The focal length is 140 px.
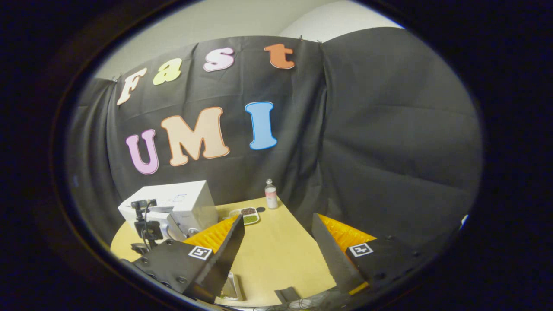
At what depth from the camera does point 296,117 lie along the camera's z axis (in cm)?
77.7

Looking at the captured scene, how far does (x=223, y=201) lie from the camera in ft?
2.613

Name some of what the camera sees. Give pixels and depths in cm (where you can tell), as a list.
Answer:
- table (276,255): 40.2 cm
- food (230,287)
- divided dish (246,214): 67.9 cm
- microwave (181,205): 37.6 cm
- bottle (271,195): 70.4 cm

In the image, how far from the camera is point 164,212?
0.337 metres

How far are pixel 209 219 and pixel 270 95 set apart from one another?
2.570 ft

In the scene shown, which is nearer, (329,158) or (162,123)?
(162,123)

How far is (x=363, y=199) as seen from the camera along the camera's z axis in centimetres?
62.0

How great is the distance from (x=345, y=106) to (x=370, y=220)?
0.744 meters

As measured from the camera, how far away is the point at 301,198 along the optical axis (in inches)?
38.77

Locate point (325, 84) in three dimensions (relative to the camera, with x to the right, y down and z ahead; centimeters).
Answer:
(33.4, -57.8, 75.6)

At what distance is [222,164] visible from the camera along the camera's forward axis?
73.9cm

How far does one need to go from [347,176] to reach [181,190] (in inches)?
34.13

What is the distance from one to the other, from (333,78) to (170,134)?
1.045m

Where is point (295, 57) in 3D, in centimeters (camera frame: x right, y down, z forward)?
(12.9, -77.1, 67.0)

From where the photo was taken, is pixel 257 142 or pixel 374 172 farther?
pixel 257 142

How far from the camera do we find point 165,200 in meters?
0.396

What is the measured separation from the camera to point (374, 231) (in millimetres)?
520

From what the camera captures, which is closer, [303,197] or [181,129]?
[181,129]
